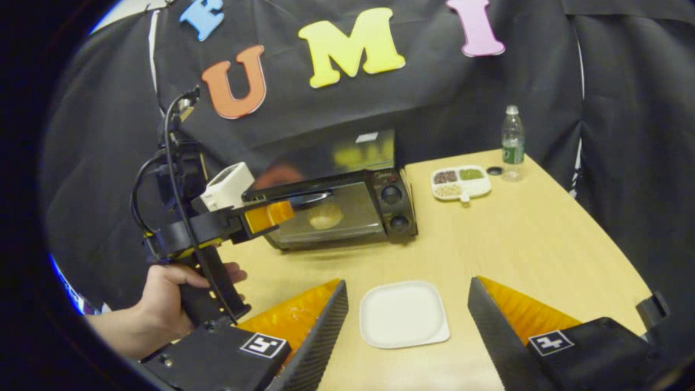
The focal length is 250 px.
Let me know how far beyond the spot at (450, 348) the spot at (527, 161) sits along the viewing direction. No need to be exact. Answer in a sentence.
Answer:
Along the optical axis, the spot at (527, 161) lies beyond the spot at (450, 348) by 0.32 m.
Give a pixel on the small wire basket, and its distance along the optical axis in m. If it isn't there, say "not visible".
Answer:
not visible
Where in the image do you see a white plate, and how far from the camera (in m)? If it isn't there, say "not visible".
Answer:
(404, 313), 0.35 m
Camera distance of the divided snack tray? No need to be exact. Answer in a sentence. If it isn't there, say "not visible".
Answer:
In this image, the depth of the divided snack tray is roughly 0.59 m.
How far away from the viewer does the spot at (261, 271) sit? No need to be exact. Answer in a sentence.
Answer:
The estimated depth of the spot at (261, 271) from the camera is 0.55 m.
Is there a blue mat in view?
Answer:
No.
